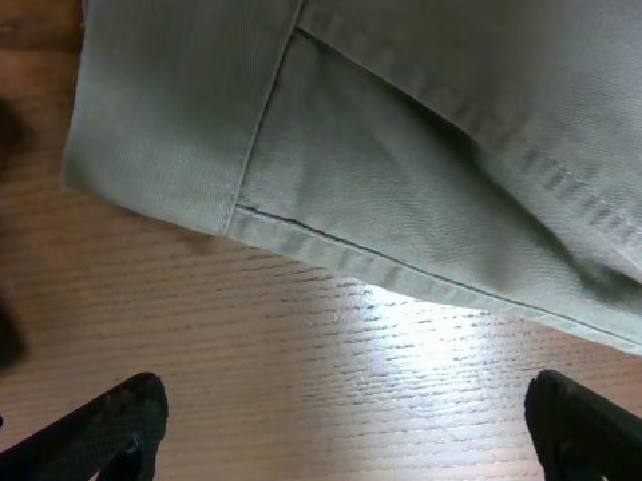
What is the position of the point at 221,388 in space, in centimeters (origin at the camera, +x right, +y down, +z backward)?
(-3.4, 5.1, -15.2)

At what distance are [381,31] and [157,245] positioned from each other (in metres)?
0.082

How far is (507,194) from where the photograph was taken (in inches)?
4.36

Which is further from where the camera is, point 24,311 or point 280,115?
point 24,311

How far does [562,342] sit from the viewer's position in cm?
13.8

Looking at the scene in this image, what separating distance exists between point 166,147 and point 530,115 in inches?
3.46

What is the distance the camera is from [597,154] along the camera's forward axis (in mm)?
104

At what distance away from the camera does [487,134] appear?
10.4cm

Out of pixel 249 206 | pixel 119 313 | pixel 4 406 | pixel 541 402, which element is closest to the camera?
pixel 541 402

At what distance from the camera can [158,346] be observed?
0.143 m

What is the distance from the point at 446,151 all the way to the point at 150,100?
0.233 ft

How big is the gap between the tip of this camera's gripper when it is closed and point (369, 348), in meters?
0.048

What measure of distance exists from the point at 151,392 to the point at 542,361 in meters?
0.122

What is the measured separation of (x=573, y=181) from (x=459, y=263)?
0.036 meters

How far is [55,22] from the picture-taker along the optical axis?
0.321 ft

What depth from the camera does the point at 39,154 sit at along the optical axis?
113 millimetres

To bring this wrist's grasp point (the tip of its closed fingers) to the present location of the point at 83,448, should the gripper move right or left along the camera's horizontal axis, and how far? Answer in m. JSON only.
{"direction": "left", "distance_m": 0.042}

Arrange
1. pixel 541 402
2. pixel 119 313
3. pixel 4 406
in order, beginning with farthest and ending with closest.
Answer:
pixel 4 406 > pixel 119 313 > pixel 541 402

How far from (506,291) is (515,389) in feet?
0.170

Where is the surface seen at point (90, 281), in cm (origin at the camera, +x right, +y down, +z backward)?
(-6.7, 1.2, -13.1)

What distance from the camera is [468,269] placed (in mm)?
116

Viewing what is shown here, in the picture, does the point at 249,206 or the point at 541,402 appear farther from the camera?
the point at 249,206

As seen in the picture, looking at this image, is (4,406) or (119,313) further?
(4,406)

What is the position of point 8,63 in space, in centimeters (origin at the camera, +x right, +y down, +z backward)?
(-7.1, -4.0, -10.2)

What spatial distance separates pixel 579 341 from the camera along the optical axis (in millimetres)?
138

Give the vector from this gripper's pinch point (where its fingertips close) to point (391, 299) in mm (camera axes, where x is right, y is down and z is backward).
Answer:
(16, -16, -37)

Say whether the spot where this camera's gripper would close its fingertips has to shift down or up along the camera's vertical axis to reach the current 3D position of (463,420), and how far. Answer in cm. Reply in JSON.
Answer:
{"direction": "down", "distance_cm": 3.3}
